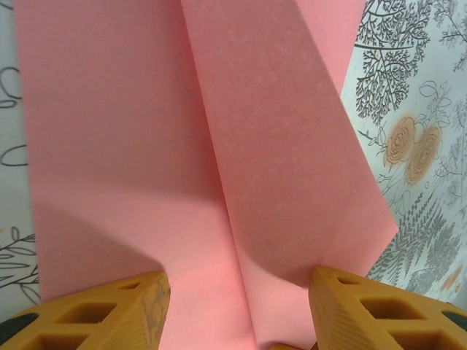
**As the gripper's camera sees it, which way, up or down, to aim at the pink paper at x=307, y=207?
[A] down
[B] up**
B

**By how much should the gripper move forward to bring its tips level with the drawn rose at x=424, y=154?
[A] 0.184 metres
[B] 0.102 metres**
B

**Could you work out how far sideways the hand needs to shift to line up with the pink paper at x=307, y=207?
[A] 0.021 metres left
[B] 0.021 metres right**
B

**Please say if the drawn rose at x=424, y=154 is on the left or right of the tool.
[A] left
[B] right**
B

